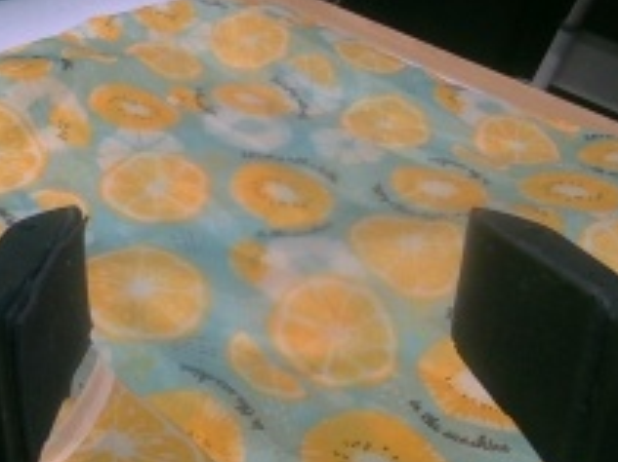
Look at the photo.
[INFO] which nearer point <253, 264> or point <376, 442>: point <376, 442>
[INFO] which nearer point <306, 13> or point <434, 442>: point <434, 442>
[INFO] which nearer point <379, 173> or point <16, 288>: point <16, 288>
